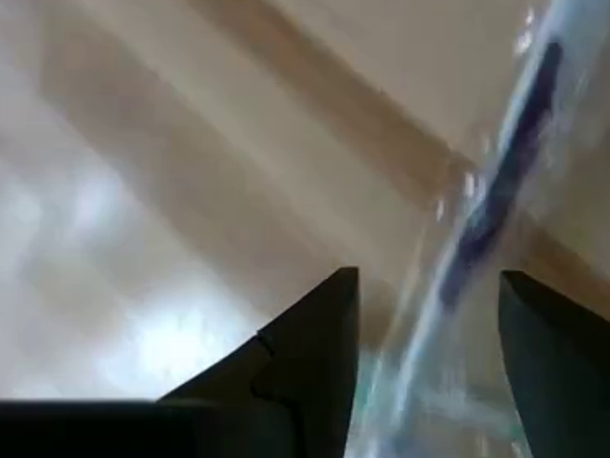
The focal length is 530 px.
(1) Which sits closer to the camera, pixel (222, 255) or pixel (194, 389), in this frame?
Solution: pixel (194, 389)
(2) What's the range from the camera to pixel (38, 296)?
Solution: 10.0 inches
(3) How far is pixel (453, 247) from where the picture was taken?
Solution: 5.2 inches
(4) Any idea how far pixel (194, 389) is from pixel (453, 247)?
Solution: 3.3 inches
